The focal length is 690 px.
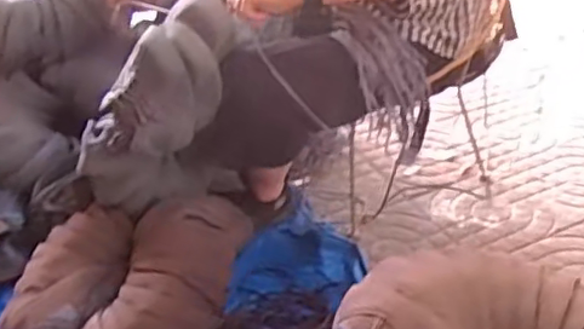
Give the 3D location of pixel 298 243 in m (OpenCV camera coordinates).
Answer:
(0.014, 0.157, 1.349)

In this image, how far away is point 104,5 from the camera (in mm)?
1459

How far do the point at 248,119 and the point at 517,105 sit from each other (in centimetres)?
101.4

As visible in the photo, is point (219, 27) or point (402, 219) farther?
point (402, 219)

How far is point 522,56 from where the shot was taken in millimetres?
2229

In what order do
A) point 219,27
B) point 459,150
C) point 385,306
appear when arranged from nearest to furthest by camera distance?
point 385,306, point 219,27, point 459,150

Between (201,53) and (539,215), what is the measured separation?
0.829 m

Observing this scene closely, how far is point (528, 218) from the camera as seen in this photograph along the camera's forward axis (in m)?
1.451

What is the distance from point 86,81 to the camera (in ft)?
5.231

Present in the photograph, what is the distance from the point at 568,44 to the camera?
7.610 feet

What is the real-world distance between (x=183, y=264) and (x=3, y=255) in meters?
0.598

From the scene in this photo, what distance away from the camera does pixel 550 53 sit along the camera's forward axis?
7.348 ft

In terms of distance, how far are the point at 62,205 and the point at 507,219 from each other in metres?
0.951

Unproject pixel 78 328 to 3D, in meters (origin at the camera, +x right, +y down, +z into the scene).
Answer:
(-0.356, 0.274, 1.143)

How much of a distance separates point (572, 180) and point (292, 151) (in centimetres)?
71.8

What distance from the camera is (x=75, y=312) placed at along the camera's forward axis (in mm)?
1144

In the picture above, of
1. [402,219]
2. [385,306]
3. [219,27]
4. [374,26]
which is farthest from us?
[402,219]

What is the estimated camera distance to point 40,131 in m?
1.589

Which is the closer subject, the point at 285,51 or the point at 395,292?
the point at 395,292

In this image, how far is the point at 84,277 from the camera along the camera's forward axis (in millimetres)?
1206

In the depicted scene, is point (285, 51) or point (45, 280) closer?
point (285, 51)

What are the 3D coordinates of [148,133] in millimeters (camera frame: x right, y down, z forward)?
(-241, -51, 1160)

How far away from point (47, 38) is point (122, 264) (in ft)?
2.040
